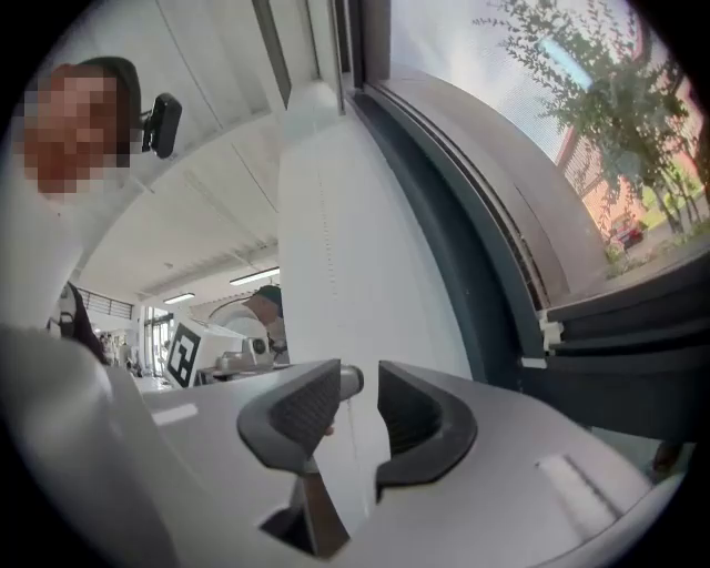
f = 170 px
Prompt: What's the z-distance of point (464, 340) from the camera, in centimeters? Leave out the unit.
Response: 19.5

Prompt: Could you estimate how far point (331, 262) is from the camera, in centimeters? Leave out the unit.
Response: 24.5

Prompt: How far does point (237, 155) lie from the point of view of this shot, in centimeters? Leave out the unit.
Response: 122.3

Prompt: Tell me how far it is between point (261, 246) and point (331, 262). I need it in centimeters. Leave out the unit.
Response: 315.6

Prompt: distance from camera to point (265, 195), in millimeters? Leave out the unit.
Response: 1826

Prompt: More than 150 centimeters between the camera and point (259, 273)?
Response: yes

